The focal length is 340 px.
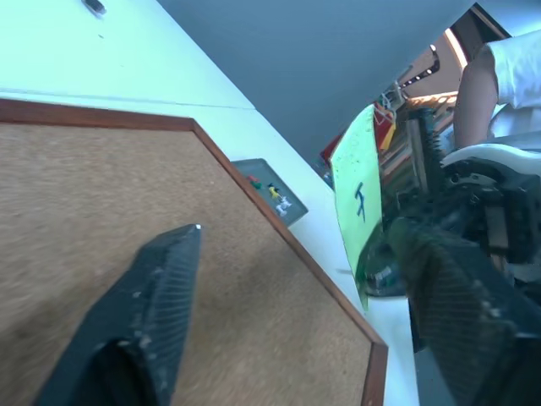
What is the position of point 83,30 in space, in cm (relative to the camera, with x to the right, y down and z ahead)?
(-19.6, -18.1, 34.1)

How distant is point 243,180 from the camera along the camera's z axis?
1.084ft

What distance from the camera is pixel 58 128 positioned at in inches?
7.80

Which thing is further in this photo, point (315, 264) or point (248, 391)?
point (315, 264)

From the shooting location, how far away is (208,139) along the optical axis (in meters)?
0.337

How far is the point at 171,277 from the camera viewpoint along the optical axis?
7.4cm

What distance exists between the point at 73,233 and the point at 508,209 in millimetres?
200

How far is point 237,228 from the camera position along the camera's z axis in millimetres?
266

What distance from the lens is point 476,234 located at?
154 millimetres

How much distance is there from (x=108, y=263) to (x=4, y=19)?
0.784 ft

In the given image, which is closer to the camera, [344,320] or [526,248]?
[526,248]

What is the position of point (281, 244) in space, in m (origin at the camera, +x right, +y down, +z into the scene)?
(0.010, 0.036, 0.301)

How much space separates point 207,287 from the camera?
7.77 inches

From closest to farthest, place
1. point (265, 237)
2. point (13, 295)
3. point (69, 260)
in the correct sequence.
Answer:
point (13, 295) < point (69, 260) < point (265, 237)

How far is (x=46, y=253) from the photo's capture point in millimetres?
141

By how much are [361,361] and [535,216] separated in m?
0.176

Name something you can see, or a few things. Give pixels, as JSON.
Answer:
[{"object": "pushpins", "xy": [259, 183]}]

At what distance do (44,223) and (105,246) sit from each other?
0.093ft
